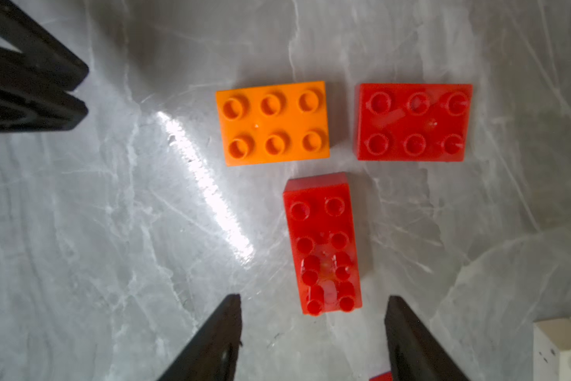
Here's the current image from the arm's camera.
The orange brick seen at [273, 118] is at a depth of 11.5 centimeters.
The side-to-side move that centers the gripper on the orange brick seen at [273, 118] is 1.9 centimeters left.
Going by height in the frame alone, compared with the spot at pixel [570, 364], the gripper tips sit higher.
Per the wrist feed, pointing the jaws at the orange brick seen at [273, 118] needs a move up.
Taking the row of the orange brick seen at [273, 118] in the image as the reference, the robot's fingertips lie below it.
